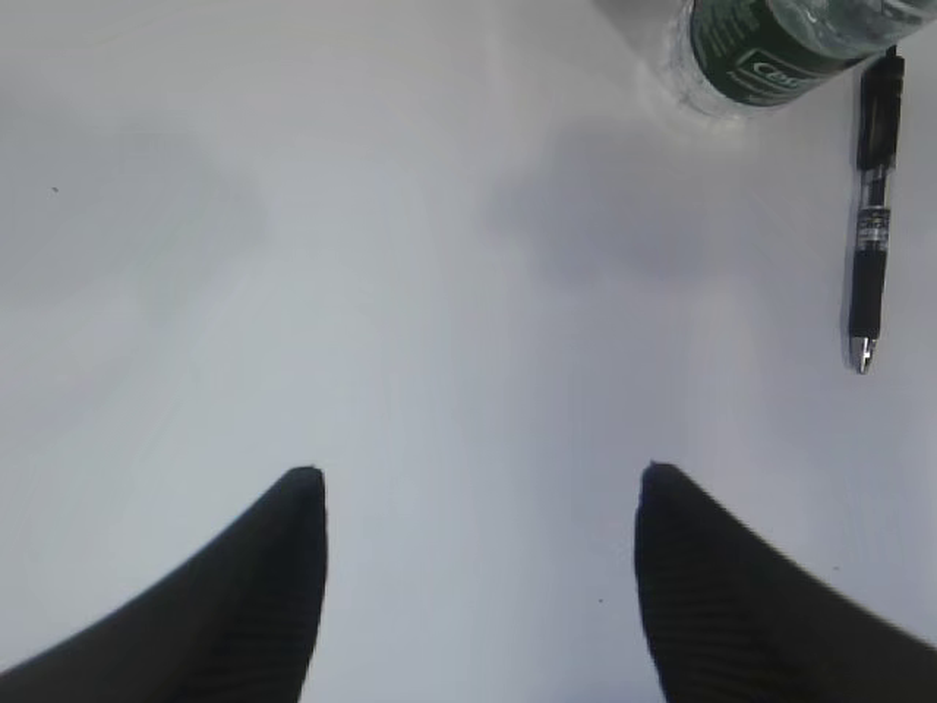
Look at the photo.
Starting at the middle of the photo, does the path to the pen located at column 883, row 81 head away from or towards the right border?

towards

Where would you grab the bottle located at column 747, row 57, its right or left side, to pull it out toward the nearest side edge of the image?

right

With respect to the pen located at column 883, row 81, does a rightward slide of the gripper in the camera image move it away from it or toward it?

toward it

